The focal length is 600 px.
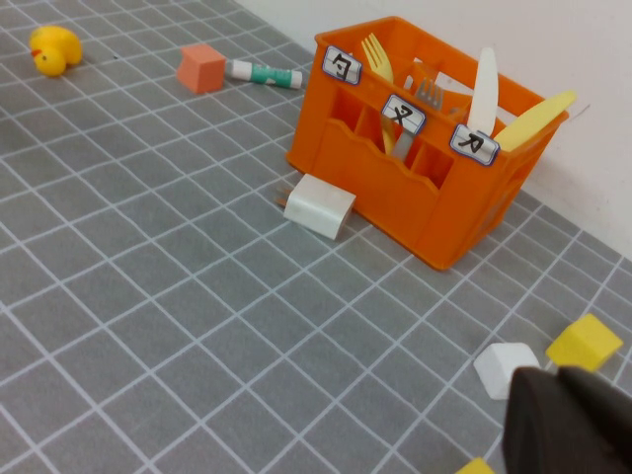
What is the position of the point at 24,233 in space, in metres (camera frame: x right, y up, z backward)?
(-0.230, 0.012, -0.480)

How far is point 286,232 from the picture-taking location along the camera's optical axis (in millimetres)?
569

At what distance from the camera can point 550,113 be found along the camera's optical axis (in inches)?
19.65

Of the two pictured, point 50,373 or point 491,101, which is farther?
point 491,101

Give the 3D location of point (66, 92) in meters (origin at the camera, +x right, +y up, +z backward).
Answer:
(-0.256, 0.162, -0.624)

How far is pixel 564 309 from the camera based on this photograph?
59.9 cm

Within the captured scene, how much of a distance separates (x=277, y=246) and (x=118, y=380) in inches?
7.69

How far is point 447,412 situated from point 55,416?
28.0cm

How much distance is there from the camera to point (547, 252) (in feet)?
2.175

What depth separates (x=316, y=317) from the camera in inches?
19.70

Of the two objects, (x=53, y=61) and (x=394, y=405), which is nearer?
(x=394, y=405)

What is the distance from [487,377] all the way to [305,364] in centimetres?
15.0

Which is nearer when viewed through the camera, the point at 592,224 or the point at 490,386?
the point at 490,386

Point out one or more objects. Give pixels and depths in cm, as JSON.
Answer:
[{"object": "white cube", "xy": [503, 366], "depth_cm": 47.3}, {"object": "orange cutlery holder", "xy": [395, 182], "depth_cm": 55.6}, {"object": "pale yellow fork", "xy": [374, 55], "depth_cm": 50.5}, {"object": "grey fork", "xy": [427, 96], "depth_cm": 50.7}]

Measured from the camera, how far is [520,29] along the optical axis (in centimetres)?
64.4

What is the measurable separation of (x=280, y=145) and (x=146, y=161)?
15.3 centimetres

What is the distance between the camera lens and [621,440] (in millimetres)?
91

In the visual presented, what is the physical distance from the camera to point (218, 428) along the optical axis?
40.5 cm
